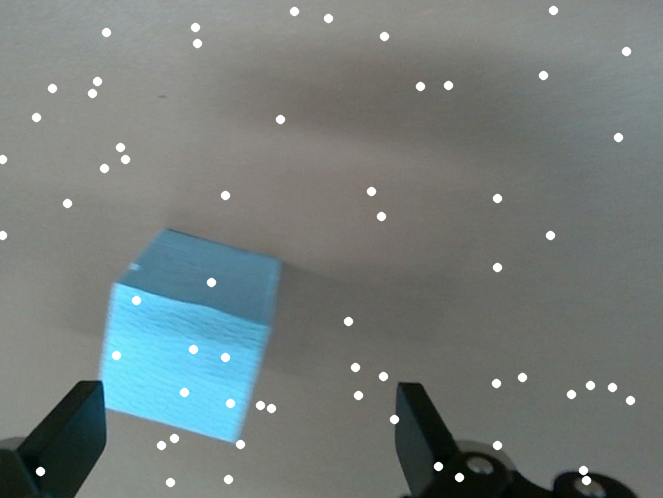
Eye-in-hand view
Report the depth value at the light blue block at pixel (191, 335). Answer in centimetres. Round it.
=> About 18 centimeters
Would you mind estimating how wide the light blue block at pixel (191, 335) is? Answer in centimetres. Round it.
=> About 6 centimeters
